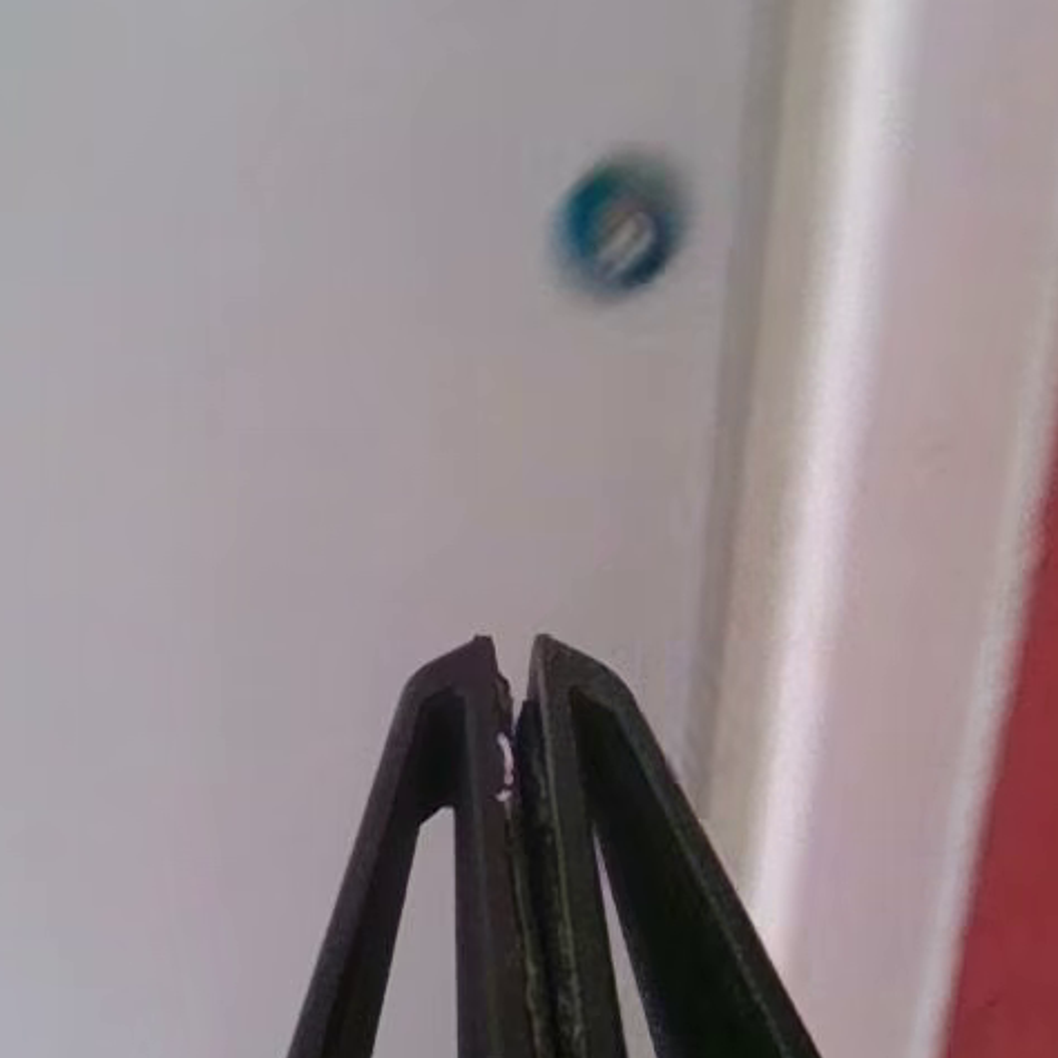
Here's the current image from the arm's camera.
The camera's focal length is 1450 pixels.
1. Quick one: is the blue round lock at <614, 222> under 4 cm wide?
No.
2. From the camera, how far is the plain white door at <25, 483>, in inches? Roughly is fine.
22 in.
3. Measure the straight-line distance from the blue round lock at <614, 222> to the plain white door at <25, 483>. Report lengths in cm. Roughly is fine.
26 cm.
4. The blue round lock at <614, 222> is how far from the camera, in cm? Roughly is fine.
58 cm.
